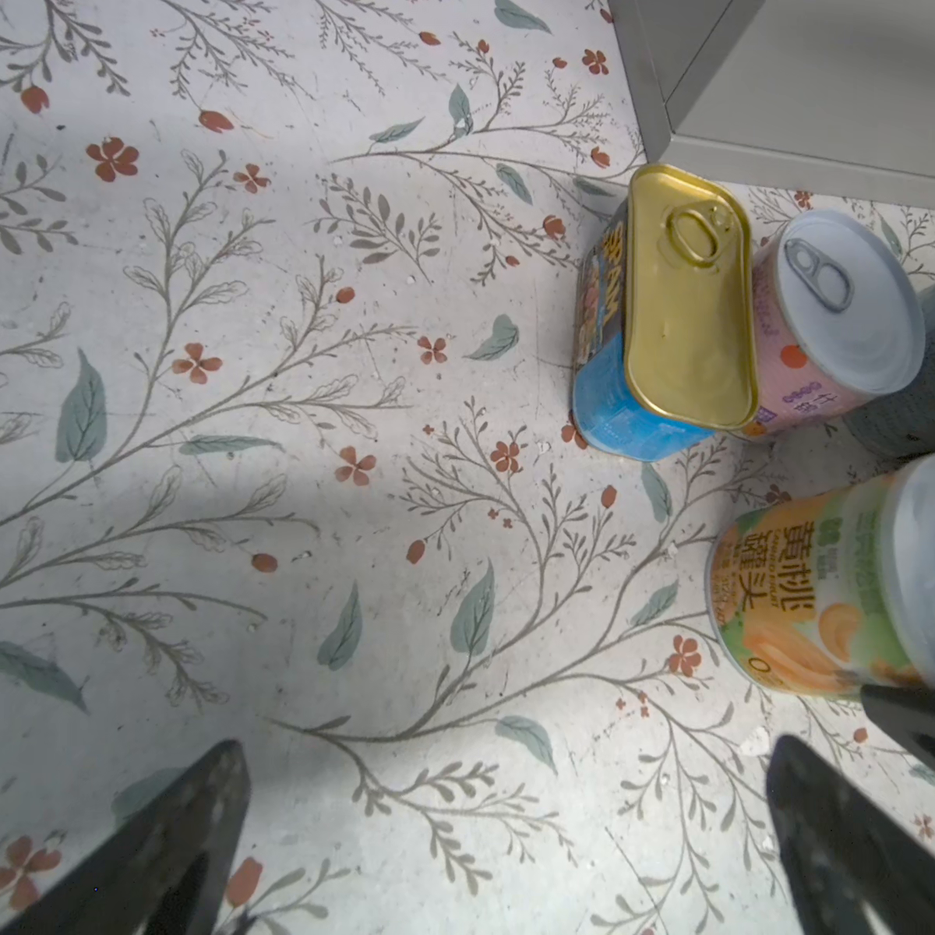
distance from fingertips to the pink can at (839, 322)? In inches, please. 7.7 in.
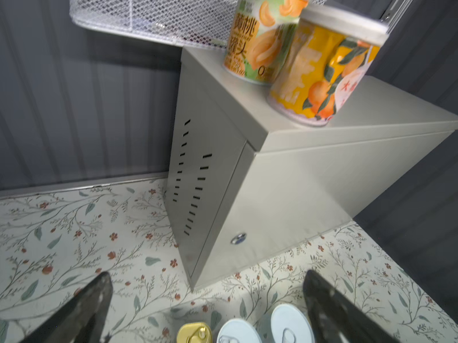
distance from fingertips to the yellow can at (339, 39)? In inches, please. 6.8 in.
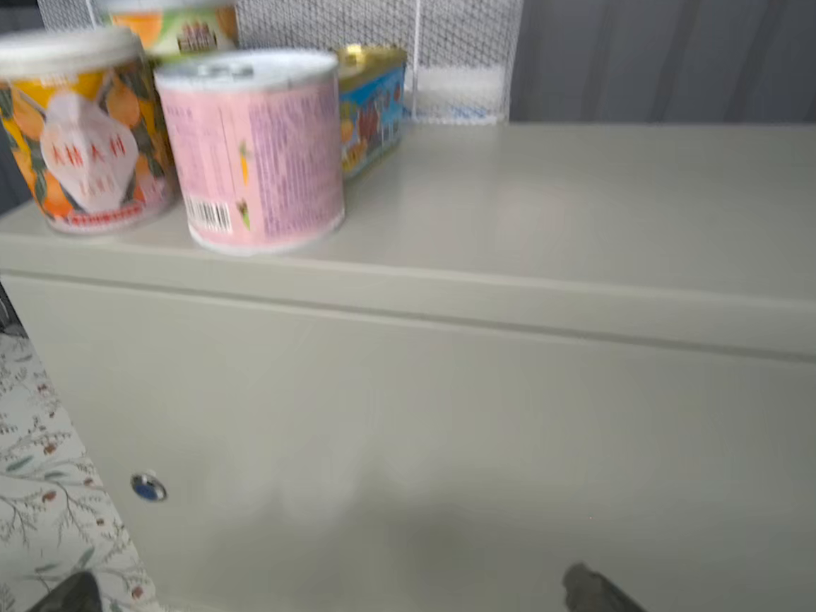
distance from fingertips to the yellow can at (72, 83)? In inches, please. 7.9 in.
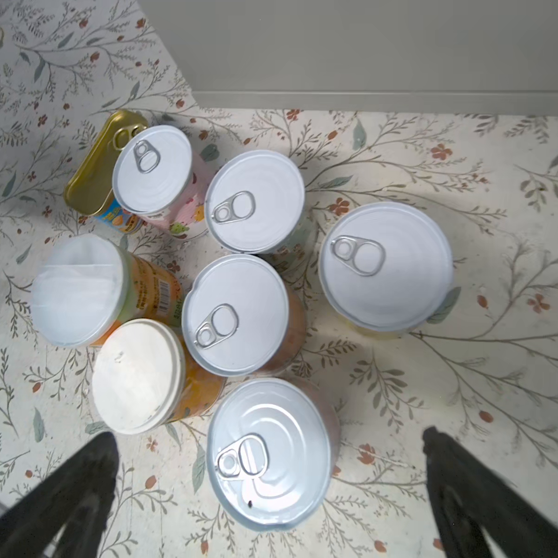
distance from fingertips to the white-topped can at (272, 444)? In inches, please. 3.7 in.
